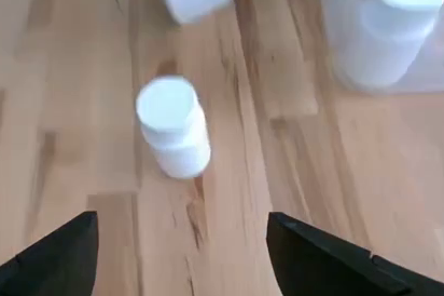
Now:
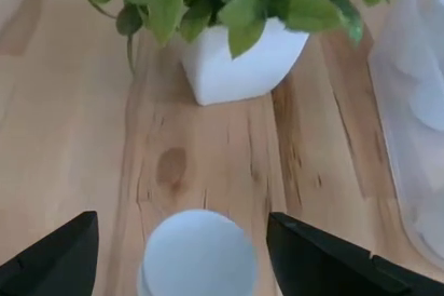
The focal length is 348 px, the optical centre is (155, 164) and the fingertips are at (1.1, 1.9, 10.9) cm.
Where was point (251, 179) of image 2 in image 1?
[222, 66]
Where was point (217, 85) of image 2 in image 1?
[185, 5]
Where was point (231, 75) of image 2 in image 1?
out of view
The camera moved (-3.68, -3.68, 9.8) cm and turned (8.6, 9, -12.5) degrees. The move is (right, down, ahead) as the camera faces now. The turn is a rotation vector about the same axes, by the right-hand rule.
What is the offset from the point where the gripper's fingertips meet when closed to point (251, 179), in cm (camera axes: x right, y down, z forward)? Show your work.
Match in image 1: (222, 66)
Lens distortion: small
With the camera's turn undone = (222, 66) rotated by (-8.6, -9, 12.5) degrees = (179, 132)
Disparity in x = 179 - 251 = -72 px
Pixels from centre = 179 - 155 = 24 px
Depth = (focal length × move right - pixels from centre × move ahead) / disparity = (348 × (-3.68) - 24 × 9.8) / (-72) = (-1280.64 - 235.2) / (-72) = -1515.84 / (-72) = 21.1 cm
Right of the camera = (x - centre x) × depth / focal length = (251 - 155) × 21.1 / 348 = 5.8 cm
Down from the camera = (y - centre y) × depth / focal length = (179 - 164) × 21.1 / 348 = 0.9 cm
Offset = (right, down, depth) - fingertips = (5.8, 0.9, 21.1) - (1.1, 1.9, 10.9) = (4.7, -1.0, 10.2) cm
Between the fingers? no
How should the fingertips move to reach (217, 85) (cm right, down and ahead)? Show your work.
Match in image 1: (185, 5)
Lens distortion: small
With the camera's turn undone = (185, 5) rotated by (-8.6, -9, 12.5) degrees = (157, 69)
Disparity in x = 157 - 217 = -60 px
Pixels from centre = 157 - 155 = 2 px
Depth = (focal length × move right - pixels from centre × move ahead) / disparity = (348 × (-3.68) - 2 × 9.8) / (-60) = (-1280.64 - 19.6) / (-60) = -1300.24 / (-60) = 21.7 cm
Right of the camera = (x - centre x) × depth / focal length = (217 - 155) × 21.7 / 348 = 3.9 cm
Down from the camera = (y - centre y) × depth / focal length = (85 - 164) × 21.7 / 348 = -4.9 cm
Offset = (right, down, depth) - fingertips = (3.9, -4.9, 21.7) - (1.1, 1.9, 10.9) = (2.8, -6.8, 10.8) cm
Between the fingers? no
